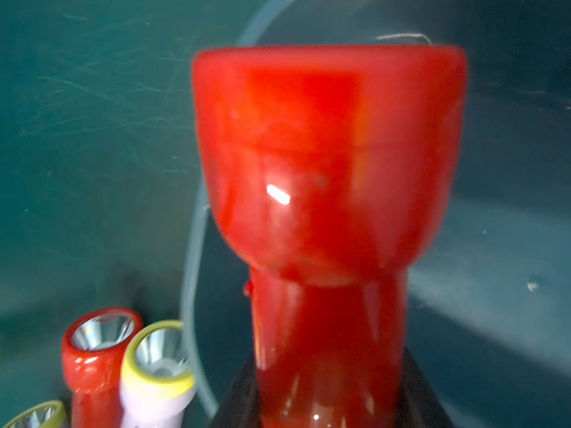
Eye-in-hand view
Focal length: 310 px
Is the spot at (161, 9) nearer to the camera than the spot at (513, 268), or the other way round? Reply in plain English.
Answer: Of the two, the spot at (513, 268) and the spot at (161, 9), the one nearest the camera is the spot at (513, 268).
What's the front-to-back distance from the spot at (24, 151) to the spot at (11, 318), relative to the camera? Reply in plain English.
Answer: Along the depth axis, the spot at (11, 318) lies beyond the spot at (24, 151) by 50 mm.
Depth-wise, which is further back, the spot at (12, 289) or the spot at (370, 404)? Reply in plain English.
Answer: For the spot at (12, 289) versus the spot at (370, 404), the deeper object is the spot at (12, 289).
Give the depth of the spot at (31, 227) relative to the camera. Reply in plain English.
Answer: The range from the camera to the spot at (31, 227) is 301 mm.
If you stretched a string from the spot at (24, 151) straight to the spot at (161, 9), how long would it be? Reply in plain English.
Answer: The straight-line distance between the spot at (24, 151) and the spot at (161, 9) is 187 mm.
